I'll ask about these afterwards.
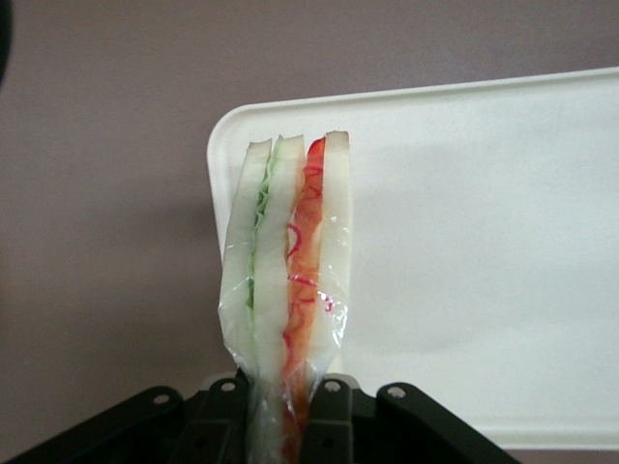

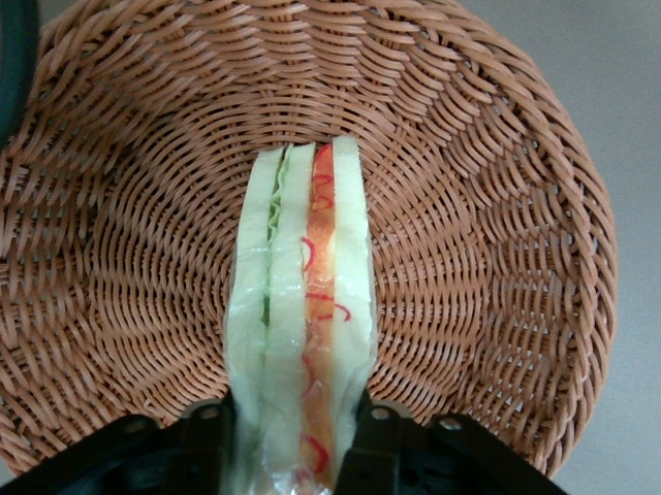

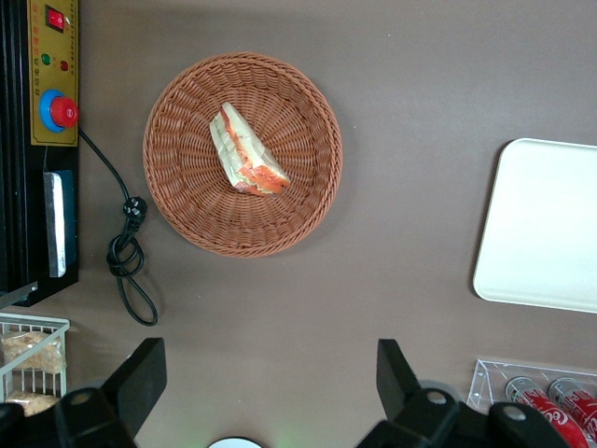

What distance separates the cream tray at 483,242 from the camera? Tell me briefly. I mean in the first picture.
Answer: That's 26.1 centimeters.
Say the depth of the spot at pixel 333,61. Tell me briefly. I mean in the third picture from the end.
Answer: It's 24.5 centimeters away.
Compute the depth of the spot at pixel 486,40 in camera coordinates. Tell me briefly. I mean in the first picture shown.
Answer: It's about 23.3 centimeters away.
